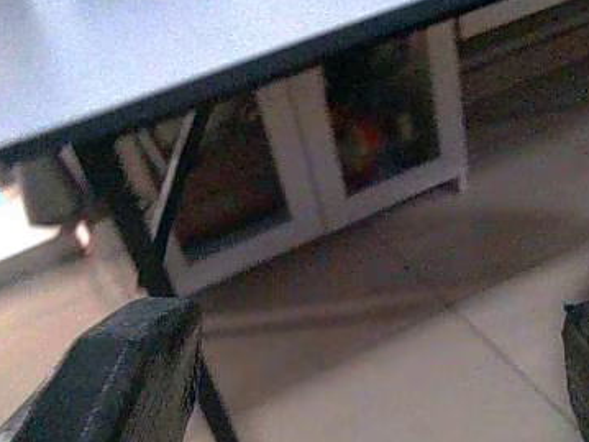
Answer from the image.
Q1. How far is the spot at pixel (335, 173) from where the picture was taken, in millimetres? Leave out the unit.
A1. 1310

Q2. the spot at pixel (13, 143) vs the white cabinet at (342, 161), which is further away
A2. white cabinet at (342, 161)

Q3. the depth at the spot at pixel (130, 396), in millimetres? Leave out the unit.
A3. 69

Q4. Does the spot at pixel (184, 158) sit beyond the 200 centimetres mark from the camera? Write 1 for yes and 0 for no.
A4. 0

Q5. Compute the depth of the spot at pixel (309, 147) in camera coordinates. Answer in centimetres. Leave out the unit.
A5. 126.2

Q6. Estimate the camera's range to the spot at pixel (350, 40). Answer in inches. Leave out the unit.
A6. 18.5

